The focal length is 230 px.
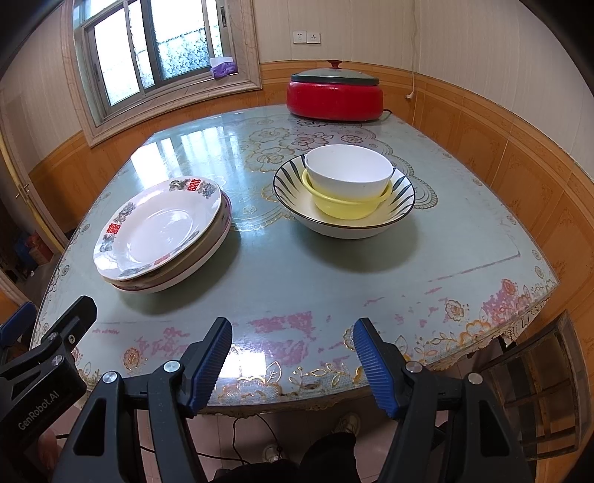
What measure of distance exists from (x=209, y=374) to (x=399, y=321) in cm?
18.9

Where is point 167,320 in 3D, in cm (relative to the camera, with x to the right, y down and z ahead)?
(-13.7, 6.8, 21.8)

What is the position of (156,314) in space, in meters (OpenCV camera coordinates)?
(-0.155, 0.064, 0.222)

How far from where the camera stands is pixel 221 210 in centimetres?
25.5

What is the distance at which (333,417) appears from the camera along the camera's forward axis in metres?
0.765

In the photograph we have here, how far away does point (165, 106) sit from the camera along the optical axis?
108.0cm

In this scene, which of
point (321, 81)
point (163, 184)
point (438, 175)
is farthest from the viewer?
point (321, 81)

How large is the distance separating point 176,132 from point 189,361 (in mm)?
883

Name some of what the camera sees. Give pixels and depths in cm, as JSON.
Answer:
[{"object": "plain white bowl", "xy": [349, 173], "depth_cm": 28.8}, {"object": "yellow bowl", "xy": [345, 210], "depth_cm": 25.0}]

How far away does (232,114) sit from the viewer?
73.1 cm

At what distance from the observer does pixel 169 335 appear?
0.677ft

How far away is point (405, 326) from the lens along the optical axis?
199mm

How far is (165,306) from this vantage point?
0.750 ft

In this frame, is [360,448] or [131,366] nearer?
[131,366]

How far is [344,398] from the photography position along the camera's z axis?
6.97 inches

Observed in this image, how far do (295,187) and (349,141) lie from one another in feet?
0.931

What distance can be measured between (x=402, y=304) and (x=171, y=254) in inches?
9.58

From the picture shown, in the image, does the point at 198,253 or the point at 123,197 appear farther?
the point at 123,197
